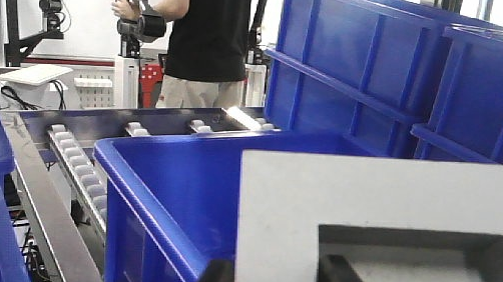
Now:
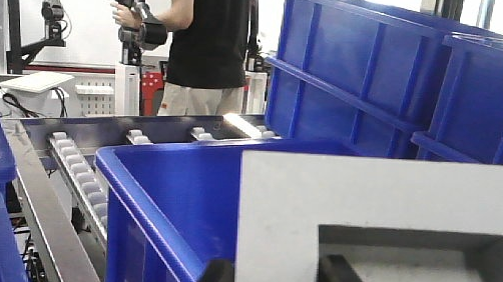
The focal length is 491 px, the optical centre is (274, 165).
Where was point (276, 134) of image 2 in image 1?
[275, 126]
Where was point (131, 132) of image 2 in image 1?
[130, 125]
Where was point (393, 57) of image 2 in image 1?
[393, 49]
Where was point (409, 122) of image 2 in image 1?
[409, 114]
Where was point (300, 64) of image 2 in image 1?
[299, 56]
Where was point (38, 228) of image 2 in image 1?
[37, 221]
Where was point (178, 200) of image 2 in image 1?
[178, 192]
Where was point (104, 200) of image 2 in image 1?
[103, 192]
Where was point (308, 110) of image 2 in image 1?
[307, 102]
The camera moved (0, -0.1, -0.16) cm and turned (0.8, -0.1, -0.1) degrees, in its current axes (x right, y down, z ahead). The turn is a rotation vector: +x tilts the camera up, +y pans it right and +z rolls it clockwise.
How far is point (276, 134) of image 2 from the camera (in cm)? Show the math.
Same point in image 1: (275, 126)
Lens distortion: small
Without the rotation = (275, 126) rotated by (-0.8, 0.1, 0.1) degrees = (276, 133)
Shift in y = 133 - 134 = -1 px, too small to triangulate
Depth by eye ≈ 120.2 cm
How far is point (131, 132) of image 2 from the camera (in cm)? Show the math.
Same point in image 1: (130, 125)
Lens distortion: small
Without the rotation = (130, 125) rotated by (-0.8, 0.1, 0.1) degrees = (131, 132)
Shift in x = 131 - 131 = 0 px, too small to triangulate
Depth by eye ≈ 105.2 cm
